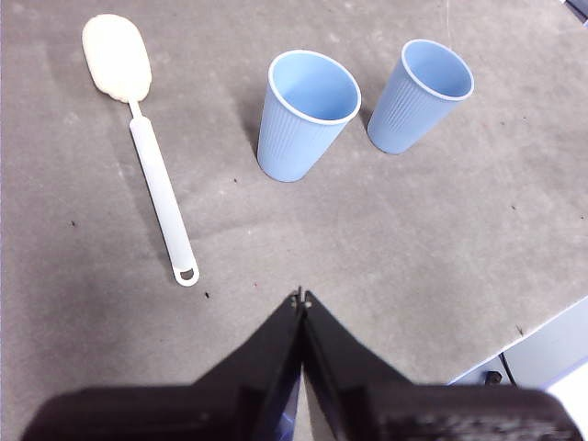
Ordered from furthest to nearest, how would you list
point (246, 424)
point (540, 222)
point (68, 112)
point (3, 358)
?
point (540, 222)
point (68, 112)
point (3, 358)
point (246, 424)

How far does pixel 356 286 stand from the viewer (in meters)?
0.40

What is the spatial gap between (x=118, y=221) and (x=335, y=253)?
19.9 centimetres

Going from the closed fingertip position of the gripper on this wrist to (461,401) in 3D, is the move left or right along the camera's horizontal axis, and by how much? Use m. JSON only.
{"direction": "right", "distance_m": 0.021}

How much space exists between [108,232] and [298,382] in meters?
0.28

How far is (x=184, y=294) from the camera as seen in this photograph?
344 mm

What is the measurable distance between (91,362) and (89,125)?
0.22 m

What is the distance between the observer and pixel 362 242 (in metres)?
0.42

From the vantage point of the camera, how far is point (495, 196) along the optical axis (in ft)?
1.71

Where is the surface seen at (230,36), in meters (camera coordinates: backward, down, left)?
(-0.510, -0.225, 0.086)

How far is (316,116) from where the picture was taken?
41.9 cm

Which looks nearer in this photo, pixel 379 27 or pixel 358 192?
pixel 358 192

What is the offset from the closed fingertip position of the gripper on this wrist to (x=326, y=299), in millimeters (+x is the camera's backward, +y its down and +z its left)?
(-249, 45, -23)

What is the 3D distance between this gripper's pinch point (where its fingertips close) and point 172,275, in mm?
242

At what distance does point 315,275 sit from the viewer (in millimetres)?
390

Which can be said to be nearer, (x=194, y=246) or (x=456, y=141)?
(x=194, y=246)

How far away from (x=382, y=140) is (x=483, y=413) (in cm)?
44.8

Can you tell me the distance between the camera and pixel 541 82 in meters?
0.69

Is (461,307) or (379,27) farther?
(379,27)

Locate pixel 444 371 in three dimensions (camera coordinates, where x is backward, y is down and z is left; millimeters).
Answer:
(-386, 139, -132)

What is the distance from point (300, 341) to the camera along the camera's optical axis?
0.379 ft

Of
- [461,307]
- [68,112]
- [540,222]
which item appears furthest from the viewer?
[540,222]

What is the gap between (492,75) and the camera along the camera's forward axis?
0.65m

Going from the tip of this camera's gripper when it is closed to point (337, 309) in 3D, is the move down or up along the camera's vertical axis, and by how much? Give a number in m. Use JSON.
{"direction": "down", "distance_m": 0.054}

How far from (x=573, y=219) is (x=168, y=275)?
50.7cm

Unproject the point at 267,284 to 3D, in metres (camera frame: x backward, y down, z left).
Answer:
(-0.371, 0.056, 0.030)

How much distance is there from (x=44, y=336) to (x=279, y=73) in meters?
0.28
